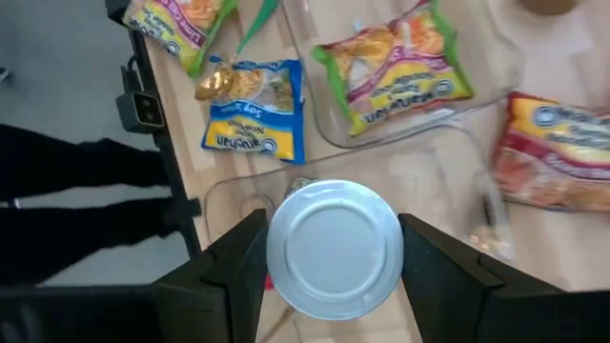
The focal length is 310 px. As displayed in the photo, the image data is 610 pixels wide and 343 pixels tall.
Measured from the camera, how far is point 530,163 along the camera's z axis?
30.0 centimetres

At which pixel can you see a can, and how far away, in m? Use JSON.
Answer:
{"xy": [334, 250], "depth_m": 0.095}

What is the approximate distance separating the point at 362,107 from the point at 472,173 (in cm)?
14.7

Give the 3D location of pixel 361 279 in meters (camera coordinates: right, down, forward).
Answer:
(0.017, 0.033, 0.094)

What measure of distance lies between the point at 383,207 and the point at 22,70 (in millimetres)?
2106

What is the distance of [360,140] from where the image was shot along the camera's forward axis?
0.367 m

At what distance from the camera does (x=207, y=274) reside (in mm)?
63

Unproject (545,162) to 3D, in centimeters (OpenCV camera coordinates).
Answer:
(22.9, -1.0, 29.2)

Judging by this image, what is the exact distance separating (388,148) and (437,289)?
29.9 centimetres

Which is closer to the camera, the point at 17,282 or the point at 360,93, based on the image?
the point at 360,93

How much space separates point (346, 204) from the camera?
3.75 inches

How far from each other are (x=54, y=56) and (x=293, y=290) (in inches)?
77.06

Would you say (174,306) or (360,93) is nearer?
(174,306)

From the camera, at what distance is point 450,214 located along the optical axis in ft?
1.142

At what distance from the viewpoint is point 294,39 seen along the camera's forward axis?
15.07 inches

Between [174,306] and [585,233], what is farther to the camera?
[585,233]

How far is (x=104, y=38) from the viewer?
4.722 feet

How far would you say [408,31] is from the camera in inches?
12.00
